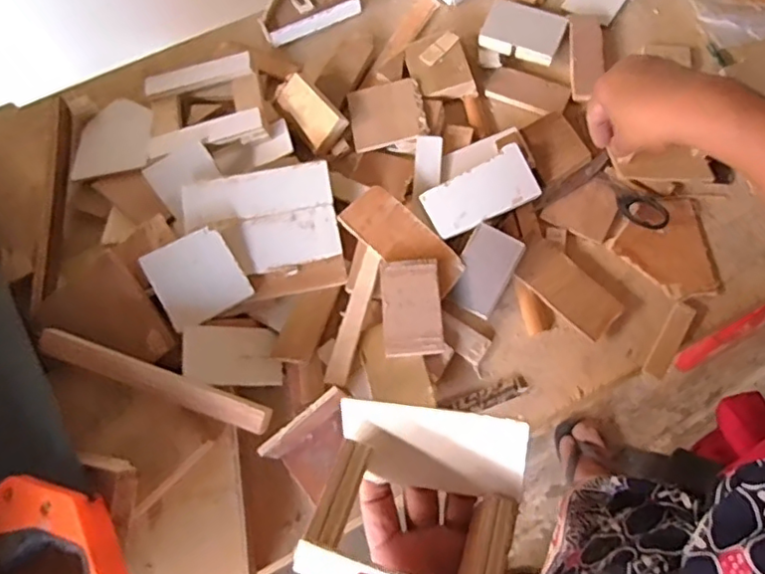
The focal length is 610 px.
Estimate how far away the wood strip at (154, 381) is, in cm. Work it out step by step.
Edges: (39, 338), (269, 424)
Actual size ≈ 19.1 cm
Size in pixels = √((269 - 39)² + (424 - 338)²) = 246 px
Depth = focal length · actual size / size in pixels = 610 · 19.1 / 246 = 47.4 cm
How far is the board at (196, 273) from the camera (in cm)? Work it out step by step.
Edges: (157, 298), (234, 256)
Actual size ≈ 7.5 cm
Size in pixels = √((234 - 157)² + (298 - 256)²) = 88 px
Depth = focal length · actual size / size in pixels = 610 · 7.5 / 88 = 52.0 cm
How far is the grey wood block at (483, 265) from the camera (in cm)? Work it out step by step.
Edges: (502, 231), (467, 311)
Actual size ≈ 7.7 cm
Size in pixels = √((502 - 467)² + (311 - 231)²) = 87 px
Depth = focal length · actual size / size in pixels = 610 · 7.7 / 87 = 54.0 cm
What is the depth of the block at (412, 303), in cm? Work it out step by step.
Edges: (406, 260), (416, 356)
Actual size ≈ 8.2 cm
Size in pixels = √((416 - 406)² + (356 - 260)²) = 97 px
Depth = focal length · actual size / size in pixels = 610 · 8.2 / 97 = 51.6 cm
